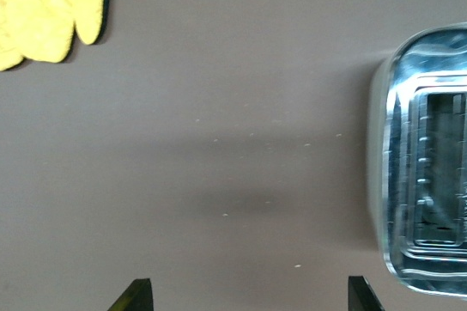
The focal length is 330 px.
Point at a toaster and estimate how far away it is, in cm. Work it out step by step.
Position in the image: (463, 161)
Edges: (460, 24), (460, 296)
Apparent span = 296 - 24 = 272 px
Real span ≈ 24.5 cm
Depth = focal length · real span / apparent span = 330 · 24.5 / 272 = 29.7 cm
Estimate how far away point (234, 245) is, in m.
0.543
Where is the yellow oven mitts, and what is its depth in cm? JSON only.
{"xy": [47, 5], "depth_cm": 51.7}
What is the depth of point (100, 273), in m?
0.605
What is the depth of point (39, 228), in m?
0.614
